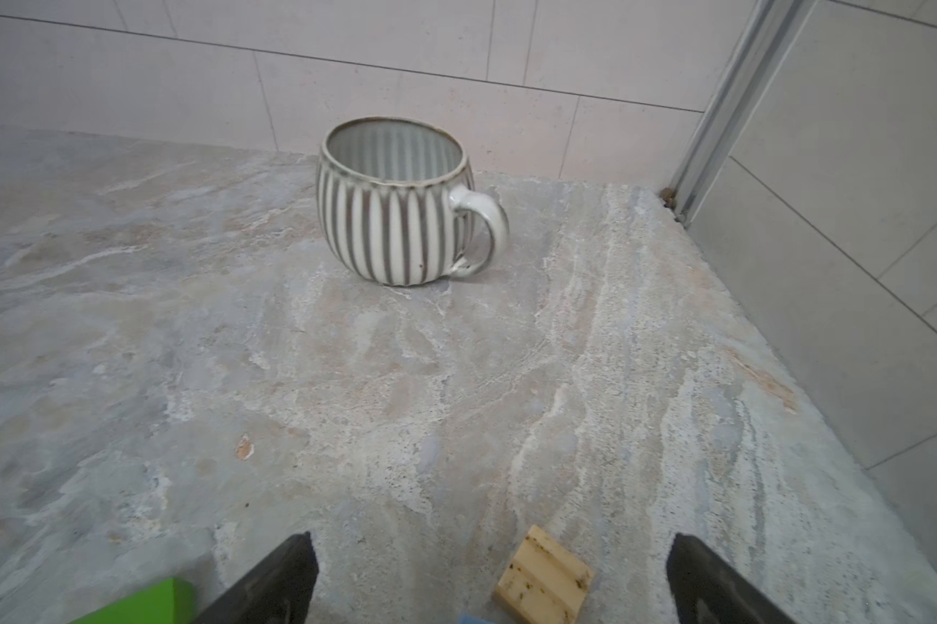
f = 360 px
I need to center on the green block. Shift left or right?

Left

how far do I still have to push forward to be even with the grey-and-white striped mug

~15.3 cm

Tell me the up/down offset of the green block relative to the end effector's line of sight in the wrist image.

4.1 cm down

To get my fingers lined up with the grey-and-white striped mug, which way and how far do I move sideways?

4.6 cm left

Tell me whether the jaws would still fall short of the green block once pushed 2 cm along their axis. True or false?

False

